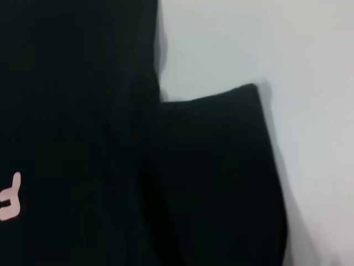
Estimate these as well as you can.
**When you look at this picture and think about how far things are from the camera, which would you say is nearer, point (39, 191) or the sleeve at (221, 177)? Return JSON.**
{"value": "sleeve at (221, 177)"}

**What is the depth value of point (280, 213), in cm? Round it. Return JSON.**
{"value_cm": 21}

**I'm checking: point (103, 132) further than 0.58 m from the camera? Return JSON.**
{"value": false}

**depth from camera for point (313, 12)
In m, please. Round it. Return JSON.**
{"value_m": 0.23}

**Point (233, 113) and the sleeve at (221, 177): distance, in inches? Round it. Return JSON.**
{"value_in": 2}

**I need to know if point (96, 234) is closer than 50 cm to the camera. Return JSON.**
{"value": true}

